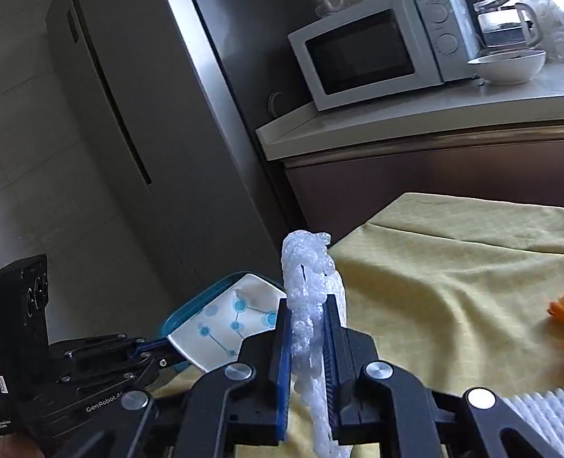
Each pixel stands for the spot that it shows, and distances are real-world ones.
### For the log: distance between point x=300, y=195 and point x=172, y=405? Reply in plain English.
Measured in 3D, the distance from point x=300, y=195 to point x=172, y=405 is 77.5cm.

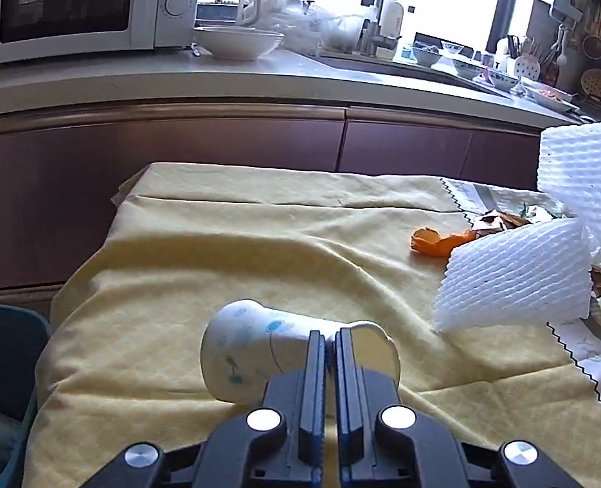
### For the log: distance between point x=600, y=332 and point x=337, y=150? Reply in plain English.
Measured in 3D, the distance from point x=600, y=332 to point x=337, y=150 is 54.1cm.

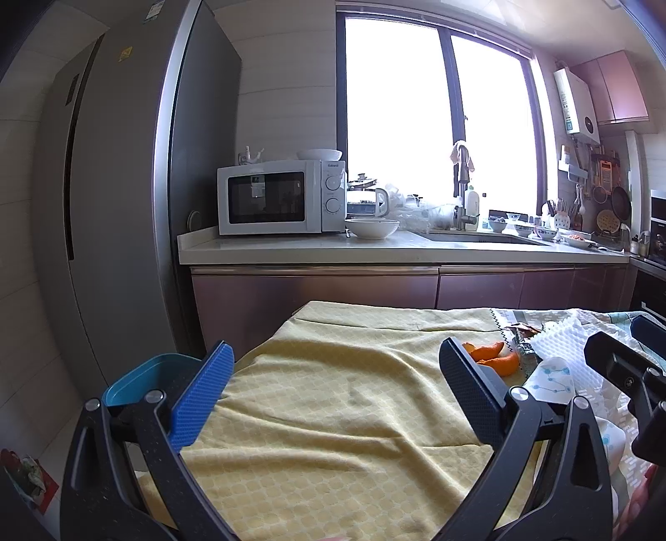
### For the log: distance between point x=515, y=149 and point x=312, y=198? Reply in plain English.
Measured in 3D, the distance from point x=515, y=149 to point x=312, y=198 is 142.2cm.

